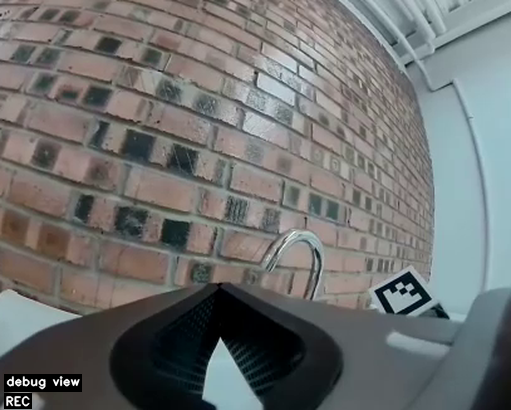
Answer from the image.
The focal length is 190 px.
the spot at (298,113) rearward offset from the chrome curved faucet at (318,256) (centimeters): 10.9
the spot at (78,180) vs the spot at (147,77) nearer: spot at (78,180)
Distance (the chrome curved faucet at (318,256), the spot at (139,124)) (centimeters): 38.3
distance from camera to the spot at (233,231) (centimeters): 34.1
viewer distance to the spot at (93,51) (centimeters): 20.5
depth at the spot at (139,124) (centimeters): 25.8
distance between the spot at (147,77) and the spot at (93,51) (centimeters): 12.5
